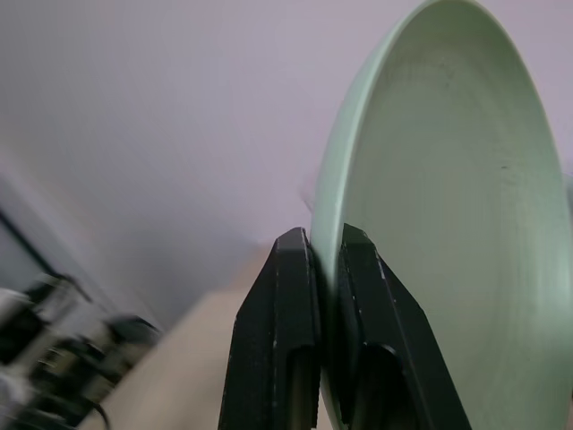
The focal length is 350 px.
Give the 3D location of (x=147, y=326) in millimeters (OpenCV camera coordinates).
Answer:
(-105, 88, 274)

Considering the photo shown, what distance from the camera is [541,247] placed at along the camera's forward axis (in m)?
0.190

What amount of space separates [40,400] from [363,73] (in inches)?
12.28

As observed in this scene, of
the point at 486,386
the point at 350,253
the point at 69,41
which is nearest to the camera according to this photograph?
the point at 350,253

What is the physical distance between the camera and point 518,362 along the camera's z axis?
17.2 centimetres

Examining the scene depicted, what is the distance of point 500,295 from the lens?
0.595 ft

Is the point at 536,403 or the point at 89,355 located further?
the point at 89,355

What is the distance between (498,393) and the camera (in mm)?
159

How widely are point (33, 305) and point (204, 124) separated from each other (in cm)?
63.2

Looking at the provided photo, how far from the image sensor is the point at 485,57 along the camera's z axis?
6.05 inches

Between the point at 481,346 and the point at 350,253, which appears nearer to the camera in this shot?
the point at 350,253

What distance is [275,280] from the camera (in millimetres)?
70

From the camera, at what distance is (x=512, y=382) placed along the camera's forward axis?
0.542ft

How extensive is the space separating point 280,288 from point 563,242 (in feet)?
0.629

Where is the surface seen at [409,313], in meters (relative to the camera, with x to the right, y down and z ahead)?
(0.023, 0.018, 0.064)

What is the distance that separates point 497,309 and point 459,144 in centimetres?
8.7

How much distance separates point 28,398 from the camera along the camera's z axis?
25.7cm

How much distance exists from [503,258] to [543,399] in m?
0.067

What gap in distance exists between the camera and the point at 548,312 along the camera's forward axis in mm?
182

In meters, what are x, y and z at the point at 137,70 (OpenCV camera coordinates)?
(-0.352, -0.348, 0.854)

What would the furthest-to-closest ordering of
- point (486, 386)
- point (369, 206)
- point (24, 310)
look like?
1. point (24, 310)
2. point (486, 386)
3. point (369, 206)

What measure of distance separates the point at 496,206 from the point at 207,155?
2.530 ft

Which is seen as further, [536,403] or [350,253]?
[536,403]
